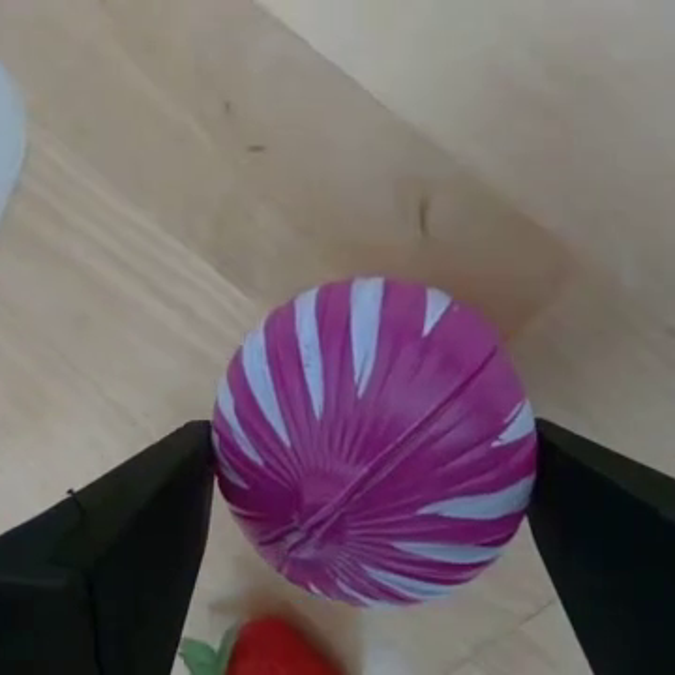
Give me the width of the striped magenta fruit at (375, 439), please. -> 50 millimetres
